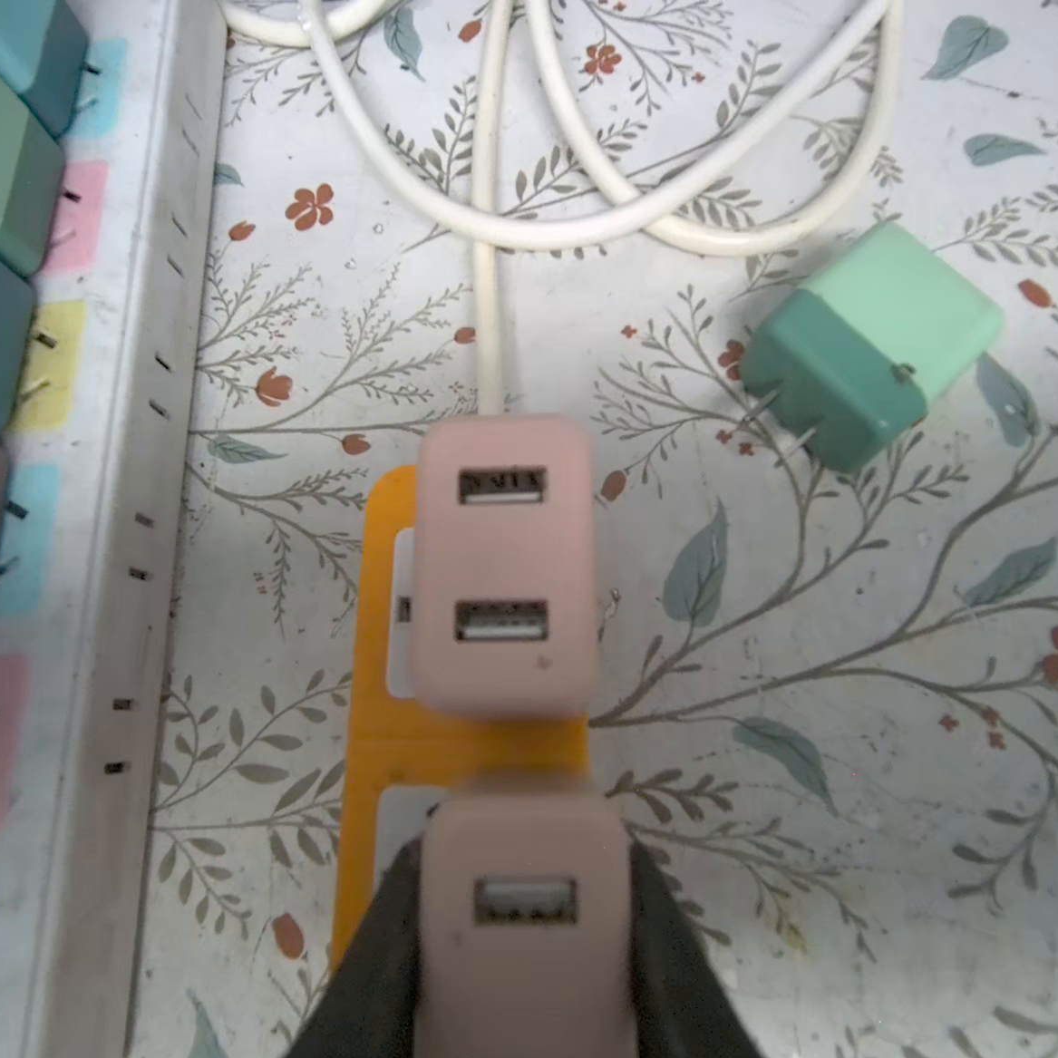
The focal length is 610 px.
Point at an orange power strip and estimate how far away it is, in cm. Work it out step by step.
Location: (369, 752)
Opposite edges: (349, 718), (586, 738)
Span in pixels = √((586 - 349)² + (738 - 718)²) = 238 px
Physical span ≈ 4.5 cm
Distance = focal length · physical span / span in pixels = 610 · 4.5 / 238 = 11.5 cm
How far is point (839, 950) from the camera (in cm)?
13.5
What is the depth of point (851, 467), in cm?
15.6
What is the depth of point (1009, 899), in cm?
13.6
